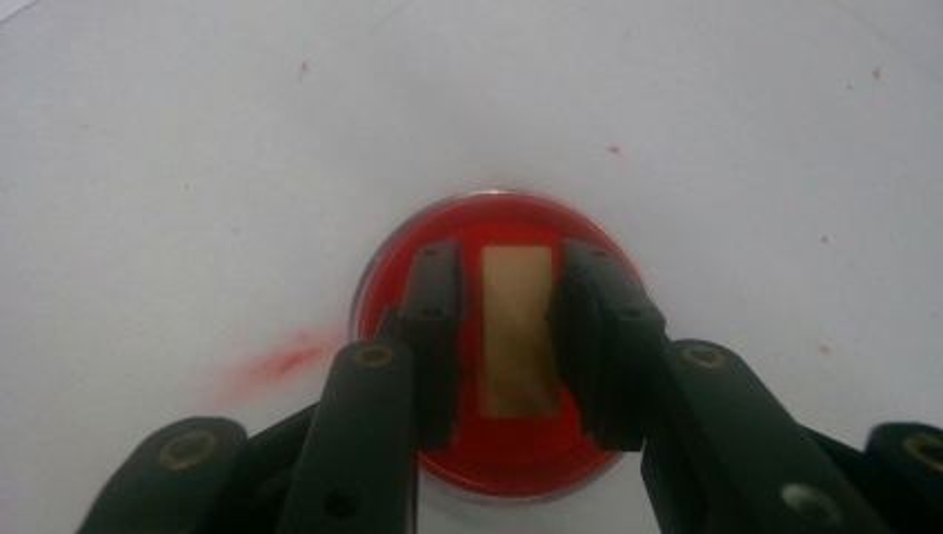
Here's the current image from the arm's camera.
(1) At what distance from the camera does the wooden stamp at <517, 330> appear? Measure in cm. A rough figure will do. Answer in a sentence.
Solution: The z-distance from the camera to the wooden stamp at <517, 330> is 9 centimetres.
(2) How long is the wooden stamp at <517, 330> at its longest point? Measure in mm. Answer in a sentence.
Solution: Judging from the image, the wooden stamp at <517, 330> is about 33 millimetres long.
